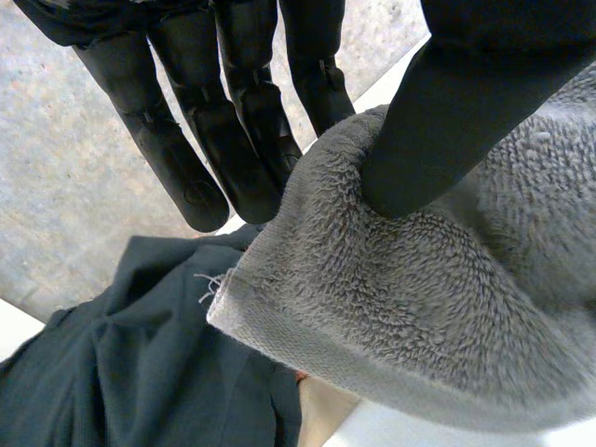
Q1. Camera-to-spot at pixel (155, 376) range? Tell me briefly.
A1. The camera is 218 millimeters from the spot at pixel (155, 376).

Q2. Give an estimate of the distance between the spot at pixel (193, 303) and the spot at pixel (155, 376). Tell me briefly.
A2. 48 millimeters or so.

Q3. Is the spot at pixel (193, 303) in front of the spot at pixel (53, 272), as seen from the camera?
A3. yes

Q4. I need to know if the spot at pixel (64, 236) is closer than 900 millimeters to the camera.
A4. yes

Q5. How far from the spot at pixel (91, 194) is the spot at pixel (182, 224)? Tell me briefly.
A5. My estimate is 140 millimeters.

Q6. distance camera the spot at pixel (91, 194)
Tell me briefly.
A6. It's 543 millimeters away.

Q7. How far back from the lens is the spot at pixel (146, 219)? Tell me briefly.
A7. That's 585 millimeters.

